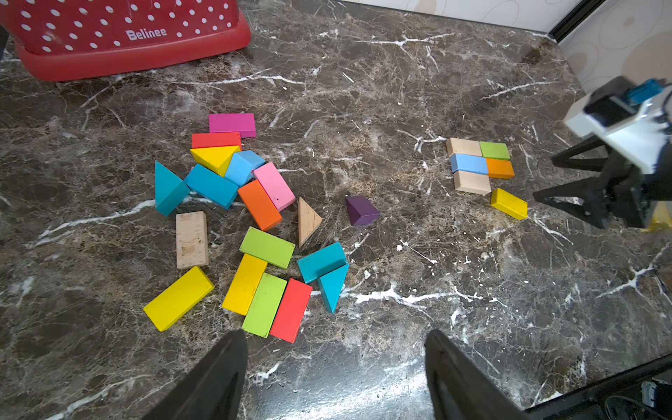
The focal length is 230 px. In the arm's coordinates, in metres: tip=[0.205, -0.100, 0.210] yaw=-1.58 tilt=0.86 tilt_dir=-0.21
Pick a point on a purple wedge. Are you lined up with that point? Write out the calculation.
Purple wedge: pixel (360, 211)
Going straight down, the gripper lands at: (297, 319)
Gap right in the image ≈ 0.075 m
Gap up in the image ≈ 0.123 m
Image right, in the arm's axes = (cos(yaw), sin(yaw)) = (cos(-1.58), sin(-1.58)) = (-0.009, -1.000)
Image up, in the arm's axes = (-sin(yaw), cos(yaw)) = (1.000, -0.009)
Move = gap right × image right + gap up × image up = 0.075 × (-0.009, -1.000) + 0.123 × (1.000, -0.009) = (0.122, -0.076) m
Goal = tip + move = (0.205, -0.100) + (0.122, -0.076) = (0.327, -0.176) m
Length of the move = √(0.122² + (-0.076)²) = 0.144 m
Lined up (within 0.02 m)? 0.144 ≥ 0.02, so no
